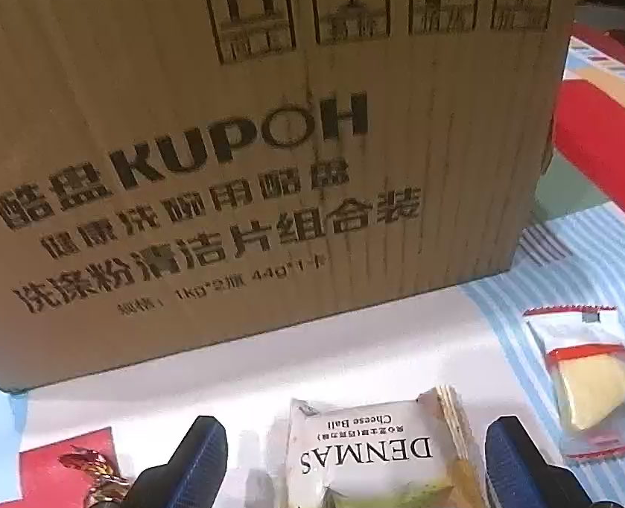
[request] Give me the range from the camera to point (422, 106). In inches, please.
[reply] 4.4 in
[request] please estimate depth for point (173, 387)
In inches, please.
[reply] 6.4 in
[request] Need to know the nearer one: point (15, 307) or point (153, 350).
[reply] Point (15, 307)
[request] Kindly provide the distance between point (153, 350) and point (624, 238). In inches, please.
[reply] 8.5 in
[request] How far from the camera would you say point (624, 238) is? In inches, please.
[reply] 7.2 in
[request] How much distance separates the camera from point (225, 343)? In inches, please.
[reply] 6.8 in
